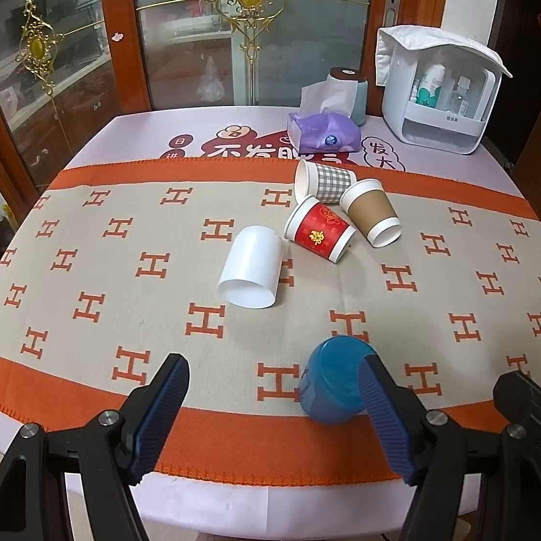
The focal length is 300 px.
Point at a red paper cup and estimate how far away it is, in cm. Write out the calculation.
Pixel: (313, 224)
Edge pixels: (291, 213), (347, 244)
Apparent size = √((347 - 291)² + (244 - 213)²) = 64 px
Real size ≈ 8.5 cm
Distance = focal length · real size / apparent size = 300 · 8.5 / 64 = 39.8 cm
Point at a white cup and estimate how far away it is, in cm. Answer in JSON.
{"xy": [248, 281], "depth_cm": 33.8}
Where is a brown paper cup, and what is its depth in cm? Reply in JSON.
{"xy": [367, 205], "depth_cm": 42.2}
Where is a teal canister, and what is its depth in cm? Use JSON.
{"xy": [340, 73], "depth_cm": 59.5}
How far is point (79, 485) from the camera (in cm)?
22.9
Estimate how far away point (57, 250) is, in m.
0.432
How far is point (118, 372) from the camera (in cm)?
32.2
